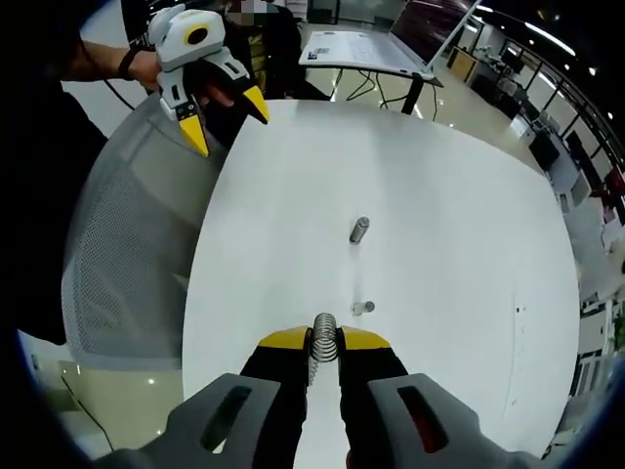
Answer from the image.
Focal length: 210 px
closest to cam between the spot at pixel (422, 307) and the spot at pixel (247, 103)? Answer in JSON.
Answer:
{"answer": "spot at pixel (247, 103)"}
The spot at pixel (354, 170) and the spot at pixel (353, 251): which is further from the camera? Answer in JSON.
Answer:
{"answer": "spot at pixel (354, 170)"}
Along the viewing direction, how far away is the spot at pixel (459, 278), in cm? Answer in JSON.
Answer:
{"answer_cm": 27.1}
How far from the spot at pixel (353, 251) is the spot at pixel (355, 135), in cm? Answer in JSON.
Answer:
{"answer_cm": 24.6}
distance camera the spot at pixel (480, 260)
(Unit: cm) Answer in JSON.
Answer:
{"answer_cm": 28.6}
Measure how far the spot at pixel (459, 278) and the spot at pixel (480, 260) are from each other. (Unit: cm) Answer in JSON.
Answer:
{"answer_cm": 7.1}
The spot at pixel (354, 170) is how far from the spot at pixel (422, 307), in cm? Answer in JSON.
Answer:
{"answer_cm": 24.2}
